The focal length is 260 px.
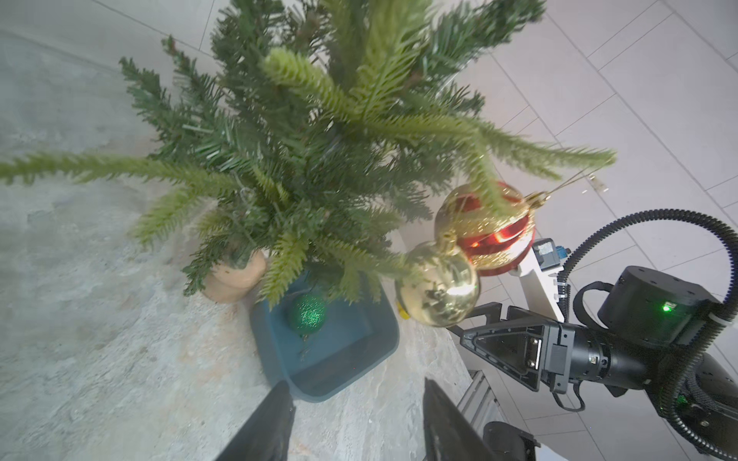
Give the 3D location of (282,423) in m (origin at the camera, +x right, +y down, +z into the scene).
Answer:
(-0.023, 0.052, 0.077)

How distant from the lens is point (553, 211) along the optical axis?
609 millimetres

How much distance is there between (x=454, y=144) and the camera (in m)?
0.149

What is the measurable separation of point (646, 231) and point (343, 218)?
2.244 feet

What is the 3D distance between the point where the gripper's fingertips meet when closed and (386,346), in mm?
361

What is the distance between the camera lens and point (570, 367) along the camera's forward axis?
27.2cm

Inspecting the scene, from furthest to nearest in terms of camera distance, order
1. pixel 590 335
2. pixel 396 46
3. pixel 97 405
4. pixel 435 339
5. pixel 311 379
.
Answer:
1. pixel 435 339
2. pixel 311 379
3. pixel 590 335
4. pixel 97 405
5. pixel 396 46

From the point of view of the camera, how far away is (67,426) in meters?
0.209

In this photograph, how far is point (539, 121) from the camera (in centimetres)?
61.0

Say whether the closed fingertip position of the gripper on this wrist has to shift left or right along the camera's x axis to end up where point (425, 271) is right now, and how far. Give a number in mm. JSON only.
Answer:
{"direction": "right", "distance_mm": 41}

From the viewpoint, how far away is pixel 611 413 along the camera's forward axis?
0.567 metres

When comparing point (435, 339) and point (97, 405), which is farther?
point (435, 339)

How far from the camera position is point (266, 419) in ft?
0.233

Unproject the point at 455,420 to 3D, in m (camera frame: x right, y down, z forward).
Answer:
(0.026, 0.046, 0.071)

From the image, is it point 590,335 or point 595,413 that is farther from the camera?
point 595,413

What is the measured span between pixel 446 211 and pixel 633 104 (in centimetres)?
64.3

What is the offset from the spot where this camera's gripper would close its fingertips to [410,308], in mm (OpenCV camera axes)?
(33, -7, 77)

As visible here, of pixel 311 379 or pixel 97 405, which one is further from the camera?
pixel 311 379

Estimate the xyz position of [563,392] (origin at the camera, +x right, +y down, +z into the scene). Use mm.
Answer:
(206, 146, 261)

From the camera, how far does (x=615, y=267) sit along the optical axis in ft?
1.808

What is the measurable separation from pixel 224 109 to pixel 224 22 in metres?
0.057

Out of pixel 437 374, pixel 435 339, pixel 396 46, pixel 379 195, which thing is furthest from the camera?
pixel 435 339

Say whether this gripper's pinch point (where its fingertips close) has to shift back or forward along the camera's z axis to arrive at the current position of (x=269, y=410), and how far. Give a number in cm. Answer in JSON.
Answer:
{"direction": "back", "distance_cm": 2.0}

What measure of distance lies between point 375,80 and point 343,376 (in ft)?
1.114

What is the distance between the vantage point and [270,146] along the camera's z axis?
21.4 centimetres

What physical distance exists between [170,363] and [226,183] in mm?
202

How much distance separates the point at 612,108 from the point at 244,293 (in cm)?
77.8
